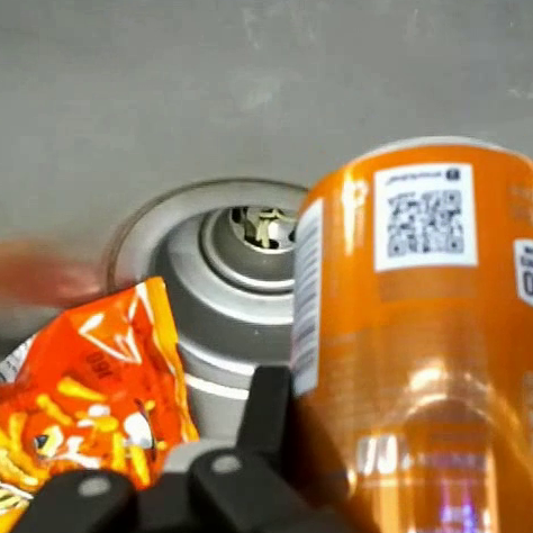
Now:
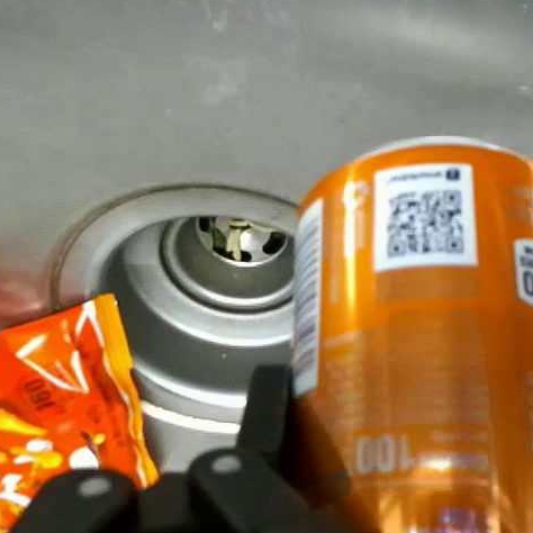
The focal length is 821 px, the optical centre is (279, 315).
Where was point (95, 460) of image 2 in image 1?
[144, 428]
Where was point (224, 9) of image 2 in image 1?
[262, 32]
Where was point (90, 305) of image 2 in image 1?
[142, 287]
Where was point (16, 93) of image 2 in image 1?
[86, 105]
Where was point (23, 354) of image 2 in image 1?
[84, 331]
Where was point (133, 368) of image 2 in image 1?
[177, 343]
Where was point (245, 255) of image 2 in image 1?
[273, 243]
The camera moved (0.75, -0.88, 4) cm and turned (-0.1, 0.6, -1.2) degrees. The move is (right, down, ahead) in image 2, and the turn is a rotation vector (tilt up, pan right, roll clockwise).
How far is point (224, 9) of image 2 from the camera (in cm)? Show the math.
Match in image 1: (262, 32)
Lens distortion: small
Without the rotation = (262, 32) rotated by (0.1, -0.6, 1.2) degrees = (259, 30)
Parallax in x = 259 - 224 = 35 px
Pixels from centre = 259 - 279 = -20 px
Depth = (focal length · move right - pixels from centre · move ahead) / parallax = (821 · 0.75 - (-20) · 4) / 35 = (615.75 - (-80)) / 35 = 695.75 / 35 = 19.9 cm
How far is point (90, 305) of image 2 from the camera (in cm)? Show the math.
Match in image 1: (142, 287)
Lens distortion: small
Without the rotation = (142, 287) rotated by (0.1, -0.6, 1.2) degrees = (134, 283)
Parallax in x = 134 - 90 = 44 px
Pixels from centre = 134 - 279 = -145 px
Depth = (focal length · move right - pixels from centre · move ahead) / parallax = (821 · 0.75 - (-145) · 4) / 44 = (615.75 - (-580)) / 44 = 1195.75 / 44 = 27.2 cm
